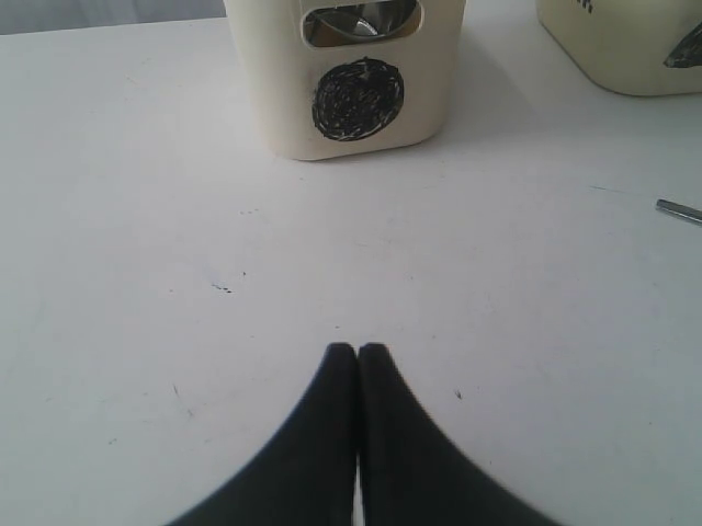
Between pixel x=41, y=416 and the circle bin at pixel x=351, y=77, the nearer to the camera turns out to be pixel x=41, y=416.
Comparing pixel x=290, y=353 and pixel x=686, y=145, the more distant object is pixel x=686, y=145.
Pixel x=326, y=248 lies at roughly 344 mm from the camera.
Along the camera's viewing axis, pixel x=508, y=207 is 368 mm out.
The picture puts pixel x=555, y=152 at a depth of 416 mm.
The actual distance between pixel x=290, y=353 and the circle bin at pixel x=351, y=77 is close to 190 mm.
